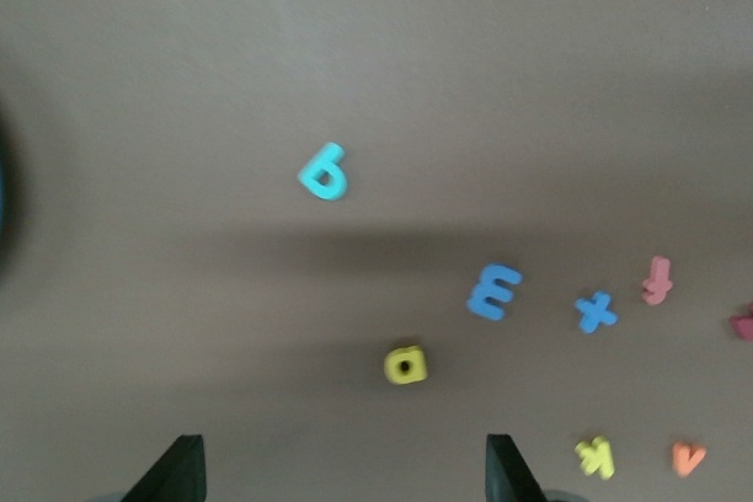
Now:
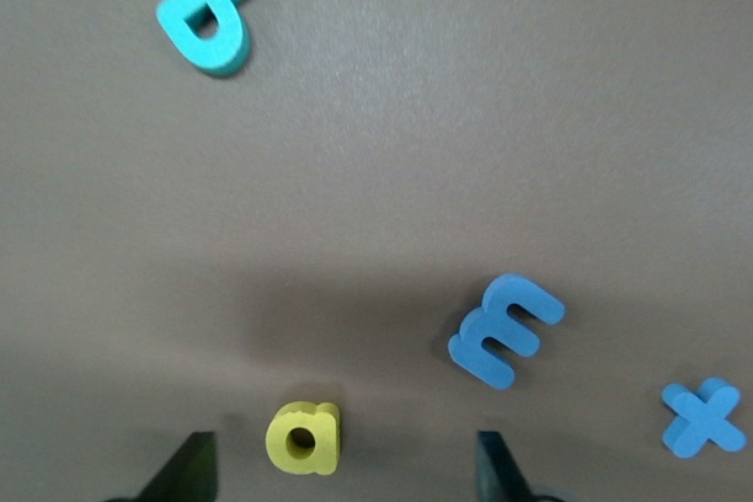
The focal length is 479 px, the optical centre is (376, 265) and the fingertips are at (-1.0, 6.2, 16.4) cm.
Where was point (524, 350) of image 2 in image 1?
[506, 299]
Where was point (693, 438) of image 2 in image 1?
[592, 323]
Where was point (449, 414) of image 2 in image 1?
[475, 337]
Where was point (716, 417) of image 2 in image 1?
[601, 310]
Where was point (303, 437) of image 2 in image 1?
[405, 364]
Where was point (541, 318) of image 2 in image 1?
[511, 282]
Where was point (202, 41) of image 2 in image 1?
[323, 186]
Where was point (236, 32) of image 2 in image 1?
[341, 180]
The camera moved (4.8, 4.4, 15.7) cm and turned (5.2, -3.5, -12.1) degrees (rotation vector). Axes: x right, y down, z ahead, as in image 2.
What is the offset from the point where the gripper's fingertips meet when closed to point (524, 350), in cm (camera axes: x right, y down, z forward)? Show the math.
In image 1: (506, 299)
Lens distortion: small, but there's too little parallax to triangulate reliably
Depth ~ 16.1 cm
Right of the camera = (x - centre x) * depth / focal length = (524 - 376) * 16.1 / 479 = 5.0 cm
Down from the camera = (y - centre y) * depth / focal length = (350 - 265) * 16.1 / 479 = 2.9 cm
From the fingertips = (right, down, depth) - fingertips = (5.0, 2.9, 16.1) - (-1.0, 6.2, 16.4) = (6.0, -3.3, -0.3) cm
Would the fingertips close on that exact spot? no
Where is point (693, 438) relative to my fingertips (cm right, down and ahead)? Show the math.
In image 1: (592, 323)
Lens distortion: small
Without the rotation = (592, 323) rotated by (-5.2, 3.5, 12.1) degrees = (610, 420)
Parallax in x = 610 - 693 = -83 px
Pixels from centre = 610 - 376 = 234 px
Depth = (focal length * move right - pixels from centre * move ahead) / parallax = (479 * 4.8 - 234 * 15.7) / (-83) = (2299.2 - 3673.8) / (-83) = -1374.6 / (-83) = 16.6 cm
Right of the camera ~ 11.2 cm
Down from the camera ~ 6.1 cm
From the fingertips = (right, down, depth) - fingertips = (11.2, 6.1, 16.6) - (-1.0, 6.2, 16.4) = (12.2, -0.1, 0.2) cm
Would the fingertips close on that exact spot? no
